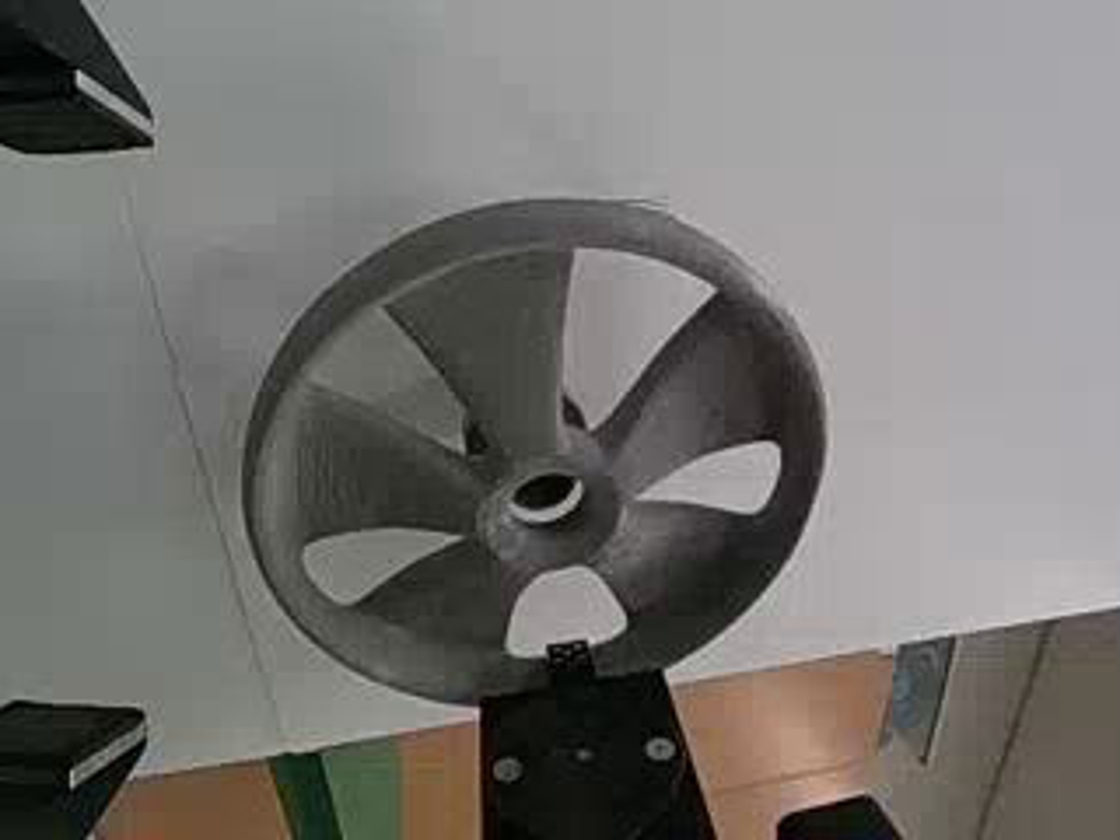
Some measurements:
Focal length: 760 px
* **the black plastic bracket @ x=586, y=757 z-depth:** 12 inches
